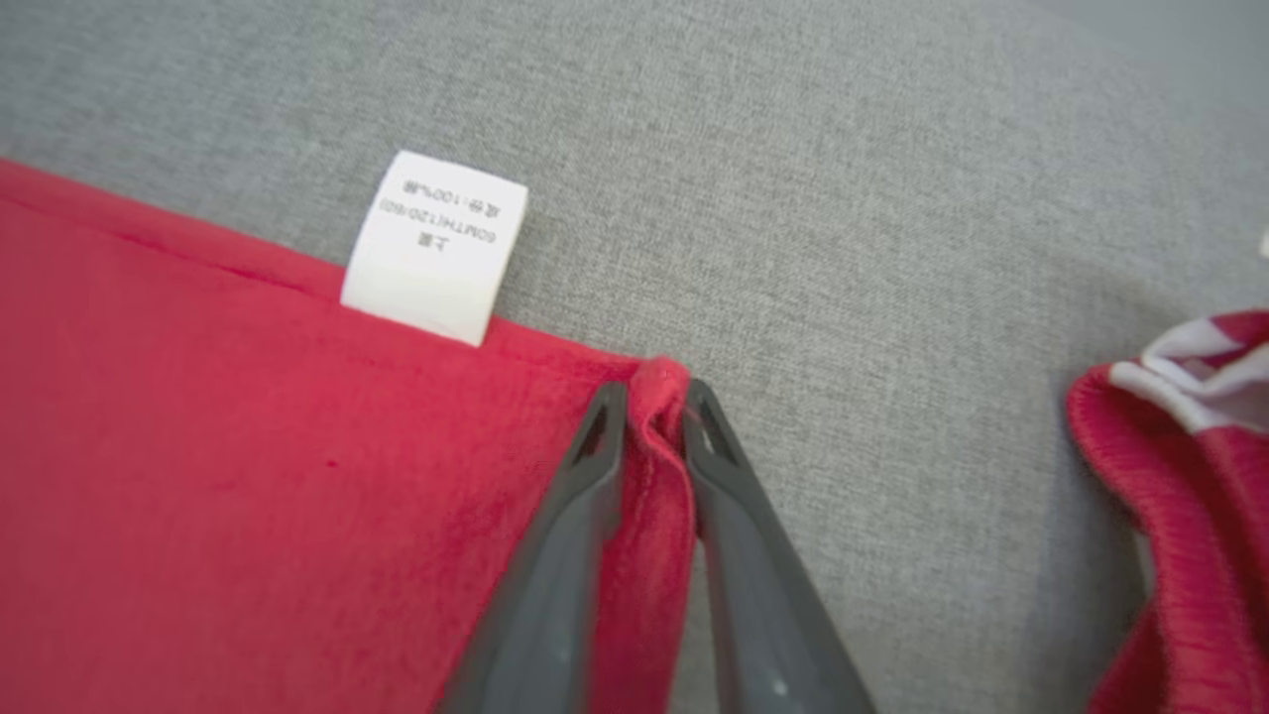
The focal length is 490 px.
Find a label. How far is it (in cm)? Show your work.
Pixel: (437, 249)
Endpoints: (407, 324), (461, 164)
Span in pixels = sqrt((461 - 407)^2 + (324 - 164)^2) = 169 px
True span ≈ 3.2 cm
Depth = focal length * true span / span in pixels = 490 * 3.2 / 169 = 9.3 cm
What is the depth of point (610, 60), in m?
0.121
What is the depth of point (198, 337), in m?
0.088
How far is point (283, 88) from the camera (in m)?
0.106
